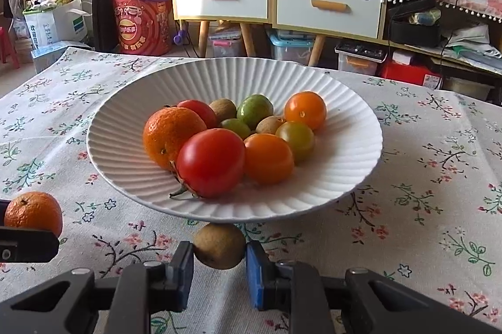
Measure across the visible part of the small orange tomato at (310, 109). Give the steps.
Real size ≈ 3.0 cm
Opposite edges: (287, 101), (326, 116)
Size in pixels = √((326 - 287)² + (116 - 101)²) = 42 px
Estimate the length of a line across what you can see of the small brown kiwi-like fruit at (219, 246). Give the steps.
Real size ≈ 2.0 cm
Opposite edges: (219, 223), (219, 269)
Size in pixels = 269 - 223 = 46 px
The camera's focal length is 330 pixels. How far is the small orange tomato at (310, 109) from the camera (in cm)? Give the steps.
Distance from the camera = focal length · real size / size in pixels = 330 · 3.0 / 42 = 23.6 cm
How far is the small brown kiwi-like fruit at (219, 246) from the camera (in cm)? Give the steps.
Distance from the camera = focal length · real size / size in pixels = 330 · 2.0 / 46 = 14.3 cm
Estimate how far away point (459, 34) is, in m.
0.838
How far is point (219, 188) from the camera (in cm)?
17.4
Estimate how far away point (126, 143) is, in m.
0.226
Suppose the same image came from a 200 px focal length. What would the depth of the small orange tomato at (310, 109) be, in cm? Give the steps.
Distance from the camera = focal length · real size / size in pixels = 200 · 3.0 / 42 = 14.3 cm
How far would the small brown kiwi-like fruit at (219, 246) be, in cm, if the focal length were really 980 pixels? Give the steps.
Distance from the camera = focal length · real size / size in pixels = 980 · 2.0 / 46 = 42.6 cm
